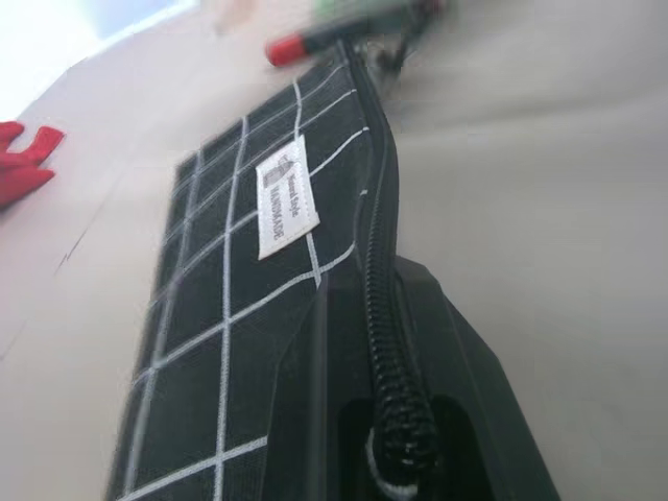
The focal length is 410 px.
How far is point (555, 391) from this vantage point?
0.10m

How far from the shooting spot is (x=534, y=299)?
120 millimetres

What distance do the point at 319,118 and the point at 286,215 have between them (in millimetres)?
46

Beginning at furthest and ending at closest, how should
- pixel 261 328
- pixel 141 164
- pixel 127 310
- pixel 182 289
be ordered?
pixel 141 164 > pixel 127 310 > pixel 182 289 > pixel 261 328

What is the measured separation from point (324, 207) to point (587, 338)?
0.268 ft

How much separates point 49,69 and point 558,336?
855mm

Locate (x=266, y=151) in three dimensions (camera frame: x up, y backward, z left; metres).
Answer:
(0.042, -0.177, 0.029)

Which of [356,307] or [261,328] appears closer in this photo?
[356,307]

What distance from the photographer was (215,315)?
0.448 ft

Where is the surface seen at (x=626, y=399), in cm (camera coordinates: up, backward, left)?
(-3.5, -9.6, -6.9)

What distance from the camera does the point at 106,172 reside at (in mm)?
331

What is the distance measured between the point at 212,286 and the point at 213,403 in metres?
0.04

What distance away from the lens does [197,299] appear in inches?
5.83

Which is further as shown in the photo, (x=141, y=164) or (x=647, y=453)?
(x=141, y=164)

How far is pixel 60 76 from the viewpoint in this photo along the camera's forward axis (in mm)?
697

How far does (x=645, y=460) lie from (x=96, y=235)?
29.1 centimetres

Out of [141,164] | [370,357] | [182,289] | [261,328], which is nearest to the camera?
[370,357]

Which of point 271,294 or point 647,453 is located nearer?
point 647,453

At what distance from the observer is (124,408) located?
0.516 ft

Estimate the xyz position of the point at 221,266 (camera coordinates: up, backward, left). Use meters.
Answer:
(-0.006, -0.149, 0.041)

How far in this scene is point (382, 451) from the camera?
2.23 inches

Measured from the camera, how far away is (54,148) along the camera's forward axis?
43.7cm

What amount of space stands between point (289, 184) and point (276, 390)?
0.10 meters
